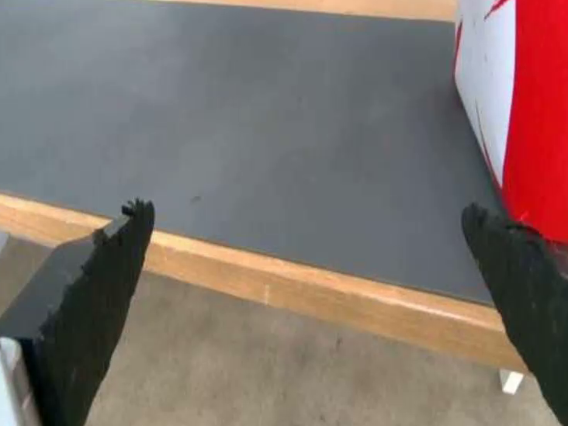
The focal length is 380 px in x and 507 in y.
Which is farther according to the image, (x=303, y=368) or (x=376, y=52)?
(x=303, y=368)

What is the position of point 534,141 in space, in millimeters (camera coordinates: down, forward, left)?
(-30, 214, -141)

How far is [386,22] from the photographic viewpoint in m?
0.540

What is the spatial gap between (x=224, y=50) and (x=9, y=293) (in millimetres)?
1313

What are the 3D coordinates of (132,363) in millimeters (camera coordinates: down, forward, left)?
(357, 1185, 480)

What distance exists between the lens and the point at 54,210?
0.285 metres

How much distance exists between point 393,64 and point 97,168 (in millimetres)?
336

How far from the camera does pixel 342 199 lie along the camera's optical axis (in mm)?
291

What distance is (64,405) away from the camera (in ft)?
0.268

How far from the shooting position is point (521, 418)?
108.9 centimetres

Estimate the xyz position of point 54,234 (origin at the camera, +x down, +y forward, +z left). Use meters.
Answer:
(0.012, 0.283, 0.174)

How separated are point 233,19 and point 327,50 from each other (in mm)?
162

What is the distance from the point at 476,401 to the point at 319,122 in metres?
1.044

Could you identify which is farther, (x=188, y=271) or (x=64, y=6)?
(x=64, y=6)

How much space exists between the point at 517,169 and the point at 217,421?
101.8 cm

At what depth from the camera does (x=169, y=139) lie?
348 mm

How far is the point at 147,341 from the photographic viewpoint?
1235 millimetres

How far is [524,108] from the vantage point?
0.727 ft

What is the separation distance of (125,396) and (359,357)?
2.370 feet

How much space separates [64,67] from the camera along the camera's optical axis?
0.450 metres

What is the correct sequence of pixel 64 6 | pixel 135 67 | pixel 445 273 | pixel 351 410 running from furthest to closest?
pixel 351 410, pixel 64 6, pixel 135 67, pixel 445 273

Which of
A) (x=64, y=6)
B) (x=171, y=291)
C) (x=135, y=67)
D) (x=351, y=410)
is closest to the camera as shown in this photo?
(x=135, y=67)

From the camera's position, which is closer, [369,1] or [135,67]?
[135,67]
